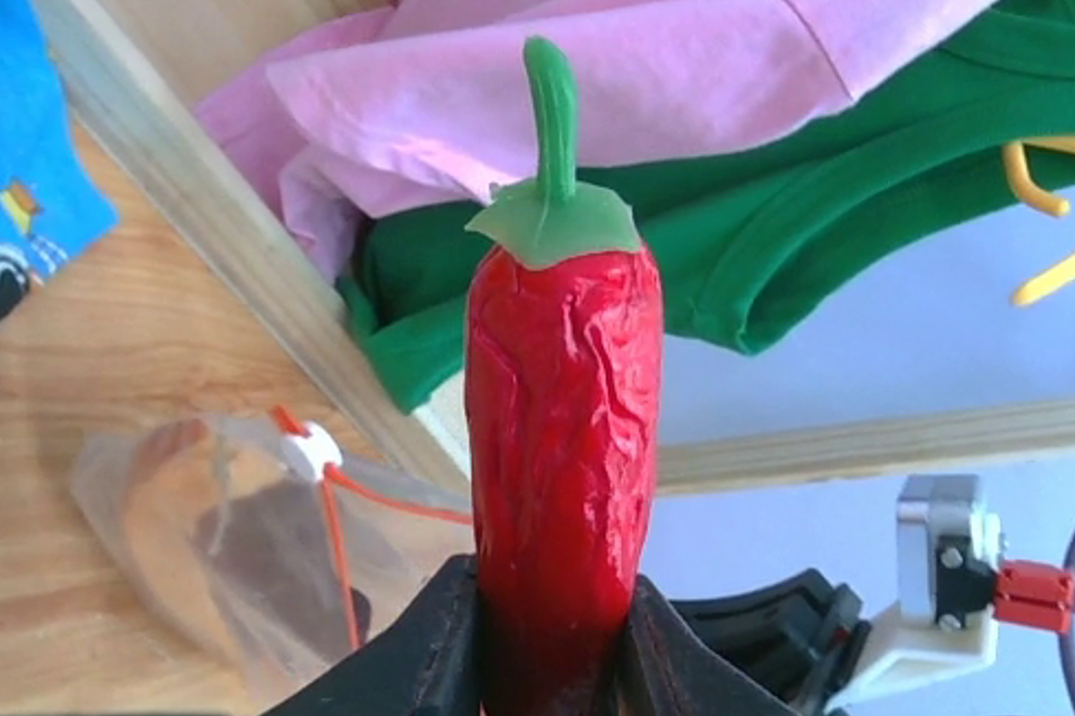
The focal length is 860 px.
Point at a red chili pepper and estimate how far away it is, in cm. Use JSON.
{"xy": [565, 296], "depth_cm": 10.1}
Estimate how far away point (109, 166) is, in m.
0.445
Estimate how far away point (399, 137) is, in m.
0.345
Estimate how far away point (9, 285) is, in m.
0.369
